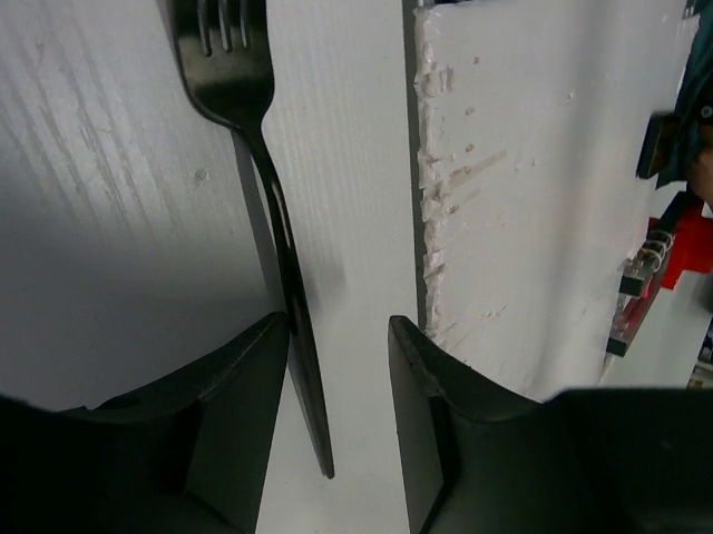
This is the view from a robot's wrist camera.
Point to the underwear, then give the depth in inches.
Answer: not found
Check which of the chipped white slab at pixel (535, 167) and the point at (630, 18) is farther from the camera.
Answer: the point at (630, 18)
Say the depth of the point at (82, 337).
Answer: approximately 4.0 inches
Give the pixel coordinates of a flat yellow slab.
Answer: not visible
Work out which of the point at (471, 265) and the point at (262, 478) is closer to the camera.
Answer: the point at (262, 478)
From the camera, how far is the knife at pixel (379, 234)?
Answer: not in frame
